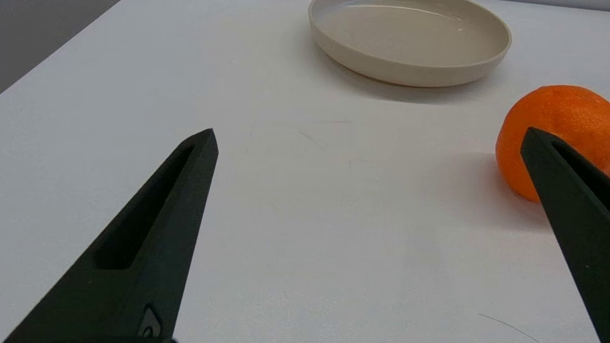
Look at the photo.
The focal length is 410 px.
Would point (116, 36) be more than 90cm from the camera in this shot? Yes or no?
no
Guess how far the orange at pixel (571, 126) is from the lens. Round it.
22cm
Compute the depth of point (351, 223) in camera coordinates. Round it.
25cm
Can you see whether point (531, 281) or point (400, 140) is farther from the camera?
point (400, 140)
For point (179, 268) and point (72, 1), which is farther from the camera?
point (72, 1)
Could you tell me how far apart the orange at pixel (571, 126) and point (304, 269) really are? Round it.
18cm
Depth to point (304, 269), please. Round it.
23cm
